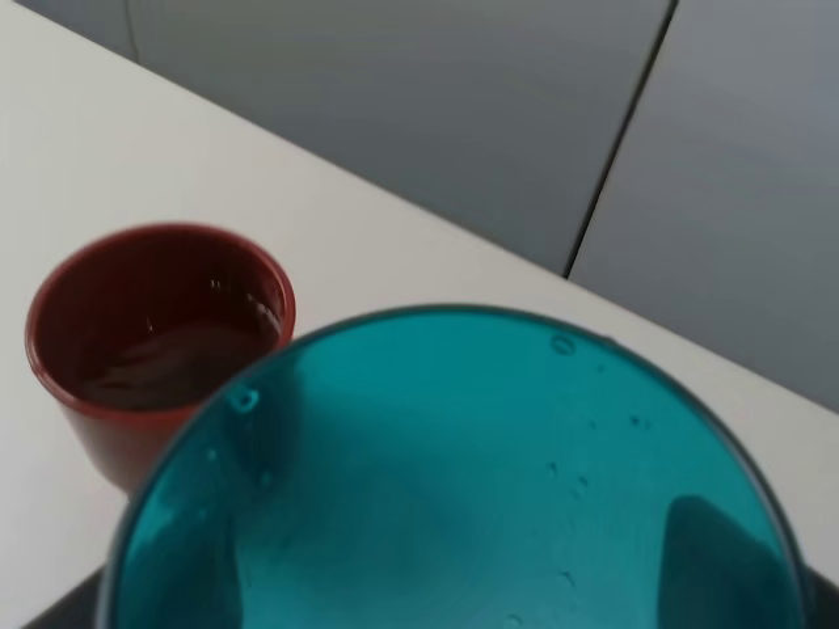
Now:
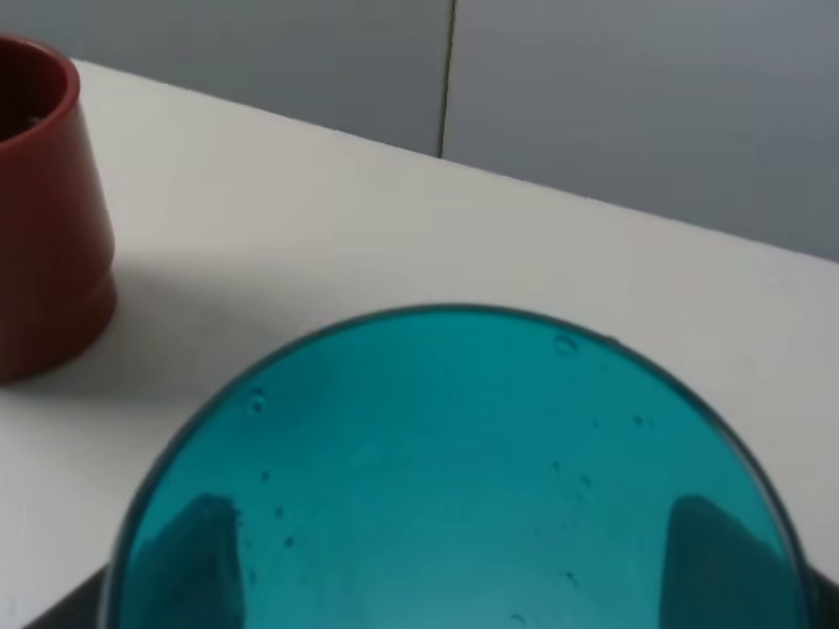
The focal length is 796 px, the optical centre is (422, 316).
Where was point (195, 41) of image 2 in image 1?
[350, 81]
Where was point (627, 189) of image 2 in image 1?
[767, 316]
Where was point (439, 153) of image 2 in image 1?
[577, 236]
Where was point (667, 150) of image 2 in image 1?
[819, 295]
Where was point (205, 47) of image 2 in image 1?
[358, 89]
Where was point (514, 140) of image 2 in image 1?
[658, 245]
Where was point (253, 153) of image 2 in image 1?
[410, 293]
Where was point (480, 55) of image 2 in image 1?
[640, 166]
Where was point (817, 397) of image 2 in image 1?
out of view
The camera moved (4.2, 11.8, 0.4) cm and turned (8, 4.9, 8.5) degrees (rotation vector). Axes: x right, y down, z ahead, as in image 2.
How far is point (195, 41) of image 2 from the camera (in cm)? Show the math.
Match in image 1: (350, 81)
Lens distortion: small
With the camera's turn undone = (350, 81) rotated by (-8, -4.9, -8.5) degrees = (259, 213)
Disparity in y = 213 - 41 = 172 px
Pixels from centre = 213 - 316 = -103 px
Depth = (focal length × move down - pixels from centre × move ahead) / disparity = (796 × 11.8 - (-103) × 0.4) / 172 = (9392.8 - (-41.2)) / 172 = 9434 / 172 = 54.8 cm
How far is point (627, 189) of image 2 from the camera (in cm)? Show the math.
Match in image 1: (767, 316)
Lens distortion: small
With the camera's turn undone = (767, 316) rotated by (-8, -4.9, -8.5) degrees = (695, 381)
Disparity in y = 381 - 189 = 192 px
Pixels from centre = 381 - 316 = 65 px
Depth = (focal length × move down - pixels from centre × move ahead) / disparity = (796 × 11.8 - 65 × 0.4) / 192 = (9392.8 - 26) / 192 = 9366.8 / 192 = 48.8 cm
